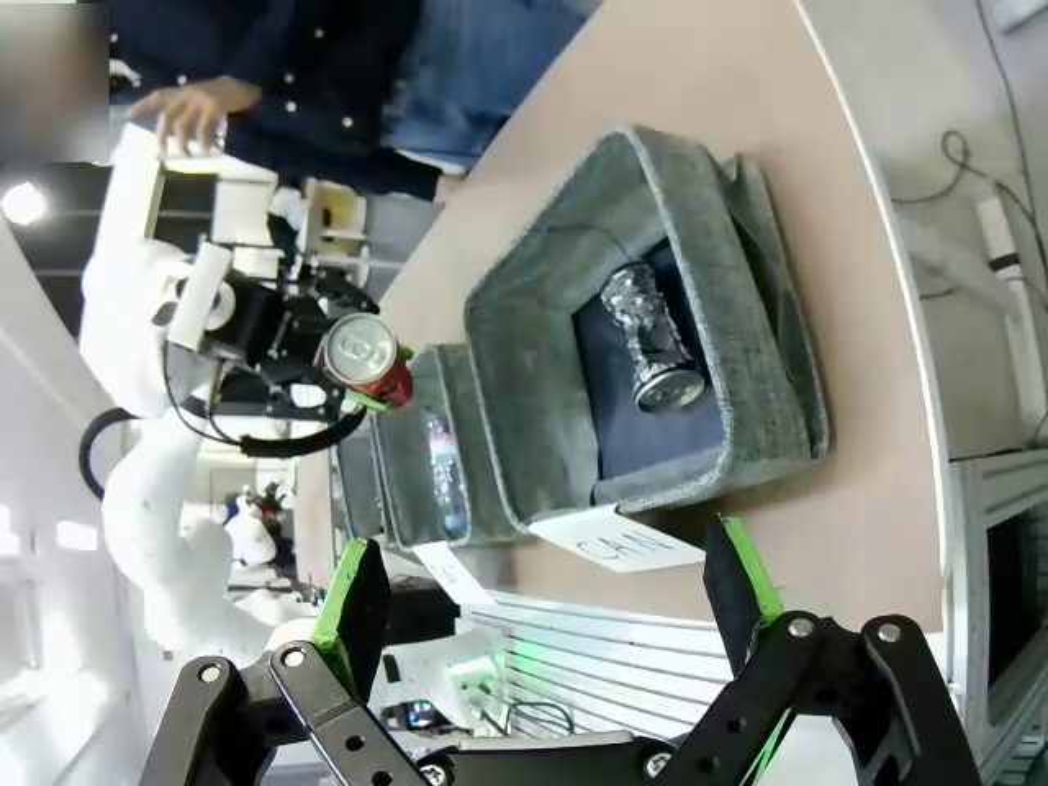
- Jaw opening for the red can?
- 69 mm
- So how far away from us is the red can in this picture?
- 422 mm
